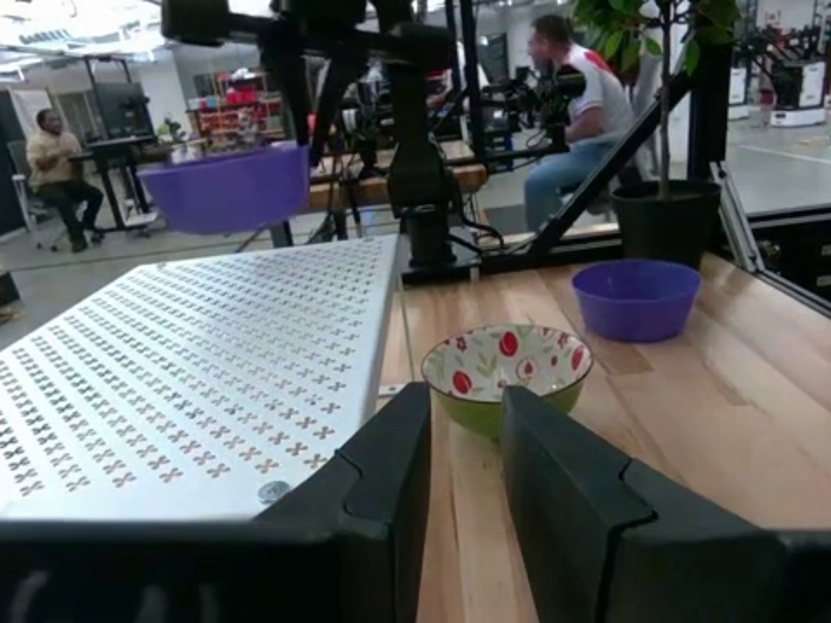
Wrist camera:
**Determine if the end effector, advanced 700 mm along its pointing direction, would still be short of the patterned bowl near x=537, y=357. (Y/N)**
N

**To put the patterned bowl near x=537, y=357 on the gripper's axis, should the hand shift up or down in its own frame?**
The gripper should go down.

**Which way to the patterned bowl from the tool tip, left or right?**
Right, judging by the image.

